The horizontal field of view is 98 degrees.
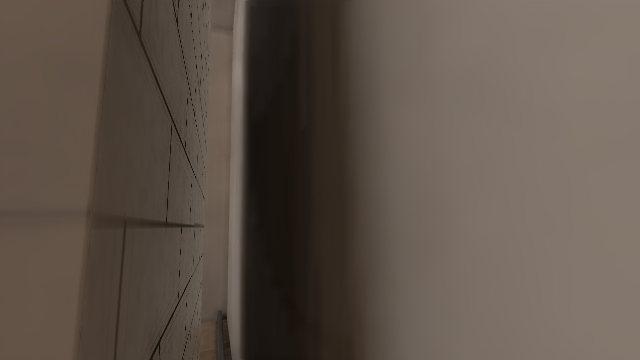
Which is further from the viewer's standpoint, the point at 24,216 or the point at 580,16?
the point at 24,216

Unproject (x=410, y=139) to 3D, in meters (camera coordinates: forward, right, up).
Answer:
(0.170, 0.055, 0.025)

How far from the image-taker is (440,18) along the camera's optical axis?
0.15 meters

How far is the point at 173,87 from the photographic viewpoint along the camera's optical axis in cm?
32.8

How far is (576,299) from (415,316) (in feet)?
0.28

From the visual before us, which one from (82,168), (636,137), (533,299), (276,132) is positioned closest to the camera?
(636,137)

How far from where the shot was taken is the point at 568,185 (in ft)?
0.30

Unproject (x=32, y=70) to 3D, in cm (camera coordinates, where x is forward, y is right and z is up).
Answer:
(12.1, -12.5, 4.8)

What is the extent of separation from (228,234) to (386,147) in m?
2.46

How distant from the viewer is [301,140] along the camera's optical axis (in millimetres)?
391

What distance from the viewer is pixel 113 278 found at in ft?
0.49

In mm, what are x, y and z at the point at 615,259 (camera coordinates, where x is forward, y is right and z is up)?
(81, 86, -23)

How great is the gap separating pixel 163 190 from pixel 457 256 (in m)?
0.27

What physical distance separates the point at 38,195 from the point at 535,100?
0.20m

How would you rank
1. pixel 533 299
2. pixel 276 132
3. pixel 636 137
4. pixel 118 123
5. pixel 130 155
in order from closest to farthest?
pixel 636 137 → pixel 533 299 → pixel 118 123 → pixel 130 155 → pixel 276 132

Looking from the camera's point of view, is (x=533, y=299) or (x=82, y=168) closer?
(x=533, y=299)

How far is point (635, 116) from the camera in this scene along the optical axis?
78 millimetres

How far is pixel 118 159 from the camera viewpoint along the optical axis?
15.2cm

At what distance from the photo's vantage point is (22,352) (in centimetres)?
10.7

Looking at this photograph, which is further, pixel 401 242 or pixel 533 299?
pixel 401 242

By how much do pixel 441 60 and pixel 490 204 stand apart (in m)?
0.08

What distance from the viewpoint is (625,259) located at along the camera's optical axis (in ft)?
0.26

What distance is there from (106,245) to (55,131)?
57mm
